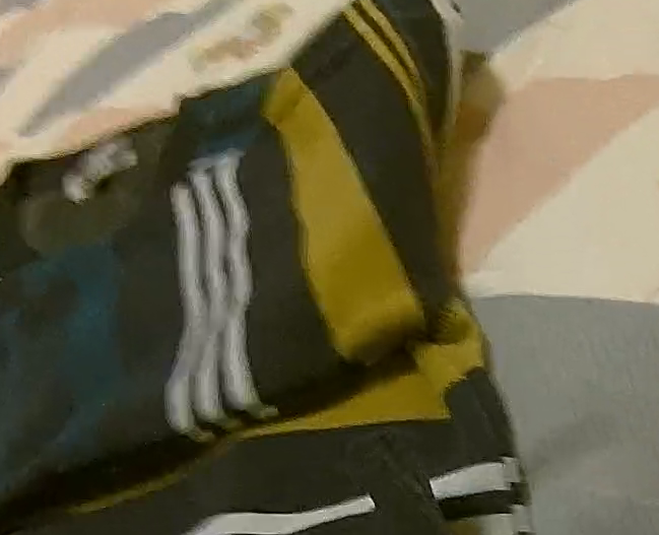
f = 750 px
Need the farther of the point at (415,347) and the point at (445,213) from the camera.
the point at (445,213)
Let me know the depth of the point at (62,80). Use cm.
61 centimetres
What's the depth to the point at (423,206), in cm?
26 centimetres
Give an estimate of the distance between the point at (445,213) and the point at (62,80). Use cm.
45 centimetres
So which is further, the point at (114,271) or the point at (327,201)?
the point at (114,271)
